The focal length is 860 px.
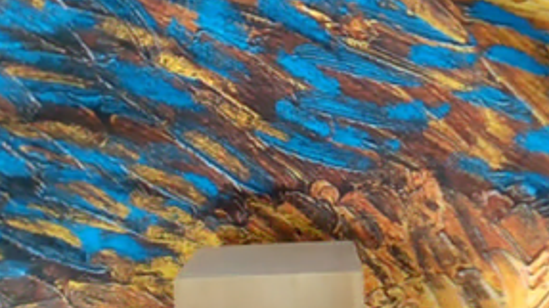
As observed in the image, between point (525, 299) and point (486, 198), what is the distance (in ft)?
0.133

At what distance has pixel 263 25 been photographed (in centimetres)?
32.8

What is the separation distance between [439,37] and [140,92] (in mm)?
116

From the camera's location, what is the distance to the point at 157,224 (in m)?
0.332

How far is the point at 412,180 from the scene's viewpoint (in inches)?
13.01

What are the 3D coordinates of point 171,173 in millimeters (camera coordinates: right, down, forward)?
(-40, 7, 331)

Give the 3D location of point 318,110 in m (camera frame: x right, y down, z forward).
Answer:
(0.017, -0.017, 0.329)

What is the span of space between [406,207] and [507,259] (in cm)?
4.3

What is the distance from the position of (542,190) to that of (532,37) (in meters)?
0.059

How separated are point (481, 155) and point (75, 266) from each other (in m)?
0.161

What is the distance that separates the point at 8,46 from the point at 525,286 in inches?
8.53

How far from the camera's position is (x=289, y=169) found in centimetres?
33.0

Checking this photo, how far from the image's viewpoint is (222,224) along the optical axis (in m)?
0.332

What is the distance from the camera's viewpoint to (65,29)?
32.9 cm

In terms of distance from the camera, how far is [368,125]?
330 millimetres

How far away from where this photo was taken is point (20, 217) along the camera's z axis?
1.094ft

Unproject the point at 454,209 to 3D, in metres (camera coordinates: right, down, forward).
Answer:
(0.069, 0.021, 0.331)

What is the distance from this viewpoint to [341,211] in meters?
0.330
